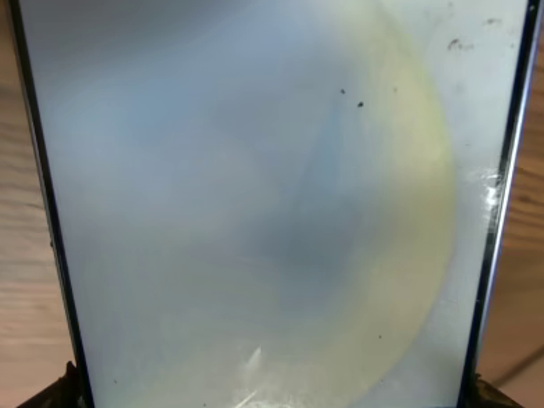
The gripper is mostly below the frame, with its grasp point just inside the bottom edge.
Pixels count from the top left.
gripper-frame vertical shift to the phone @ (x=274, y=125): Up by 5.8 centimetres.
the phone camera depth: 6.5 centimetres.
